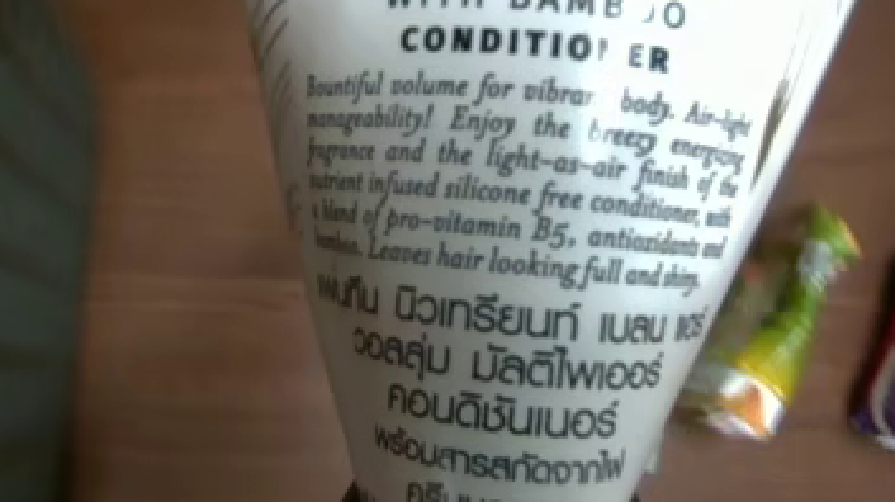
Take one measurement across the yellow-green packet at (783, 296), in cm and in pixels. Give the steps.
Physical size ≈ 13.4 cm
Edges: (720, 429), (824, 212)
Size in the image = sqrt((824 - 720)^2 + (429 - 212)^2) = 241 px
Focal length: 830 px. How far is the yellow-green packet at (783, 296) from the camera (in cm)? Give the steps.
Depth = focal length * physical size / size in the image = 830 * 13.4 / 241 = 46.1 cm
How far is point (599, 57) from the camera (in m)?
0.07
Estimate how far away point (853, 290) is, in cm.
51.4
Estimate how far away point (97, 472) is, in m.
0.44
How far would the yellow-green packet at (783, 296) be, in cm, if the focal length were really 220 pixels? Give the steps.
Depth = focal length * physical size / size in the image = 220 * 13.4 / 241 = 12.2 cm
